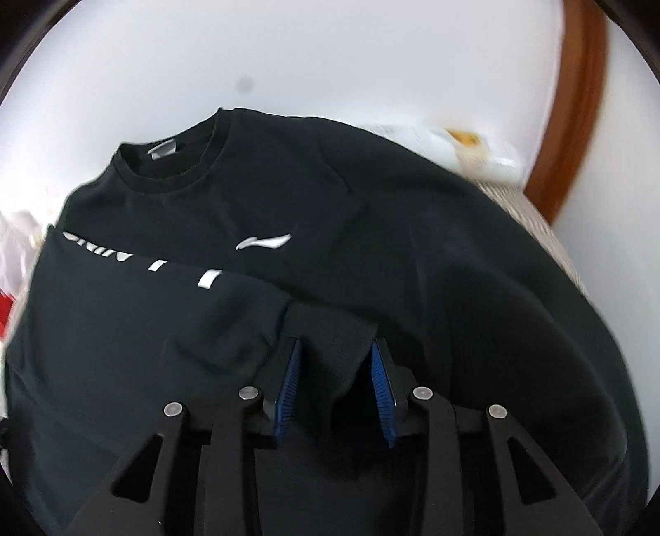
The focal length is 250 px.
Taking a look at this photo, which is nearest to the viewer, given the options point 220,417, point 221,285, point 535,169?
point 220,417

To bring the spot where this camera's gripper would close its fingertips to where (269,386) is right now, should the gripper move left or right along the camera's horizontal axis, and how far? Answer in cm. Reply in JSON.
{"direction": "left", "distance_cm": 2.4}

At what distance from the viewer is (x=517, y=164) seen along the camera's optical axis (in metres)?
0.24

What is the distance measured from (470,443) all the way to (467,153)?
0.29m

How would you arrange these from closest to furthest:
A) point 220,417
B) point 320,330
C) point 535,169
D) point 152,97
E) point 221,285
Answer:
point 220,417
point 320,330
point 221,285
point 152,97
point 535,169

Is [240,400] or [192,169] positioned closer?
[240,400]

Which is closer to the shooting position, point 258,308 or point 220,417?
point 220,417

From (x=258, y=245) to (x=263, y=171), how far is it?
3.23 inches

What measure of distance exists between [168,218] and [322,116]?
20.0cm

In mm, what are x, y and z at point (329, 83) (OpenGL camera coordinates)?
(-7, 214, -218)

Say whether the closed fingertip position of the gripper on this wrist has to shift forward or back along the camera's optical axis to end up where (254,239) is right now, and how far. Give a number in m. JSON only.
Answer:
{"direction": "forward", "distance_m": 0.063}

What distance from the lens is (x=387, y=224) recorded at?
0.19 m

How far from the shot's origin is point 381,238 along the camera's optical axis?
17.9 cm

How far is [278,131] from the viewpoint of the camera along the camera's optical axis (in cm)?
21.7

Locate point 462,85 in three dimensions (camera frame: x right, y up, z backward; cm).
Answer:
(15.4, 23.7, -21.3)

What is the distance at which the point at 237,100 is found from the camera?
0.22 meters

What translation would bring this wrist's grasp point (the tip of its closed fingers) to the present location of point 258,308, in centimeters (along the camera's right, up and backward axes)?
(-4.5, 2.1, -1.1)

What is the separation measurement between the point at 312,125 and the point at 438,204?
0.14m

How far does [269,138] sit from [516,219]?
0.28 m

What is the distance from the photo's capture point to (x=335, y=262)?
6.69 inches

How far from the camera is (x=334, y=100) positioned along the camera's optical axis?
23.4 centimetres

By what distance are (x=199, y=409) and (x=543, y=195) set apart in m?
0.49

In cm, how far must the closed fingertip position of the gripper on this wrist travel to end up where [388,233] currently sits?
9.4

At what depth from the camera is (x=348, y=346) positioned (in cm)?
11.3

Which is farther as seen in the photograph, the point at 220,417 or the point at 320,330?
the point at 320,330

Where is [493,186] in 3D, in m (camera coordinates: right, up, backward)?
(0.201, 0.120, -0.266)

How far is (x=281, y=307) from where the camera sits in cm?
13.6
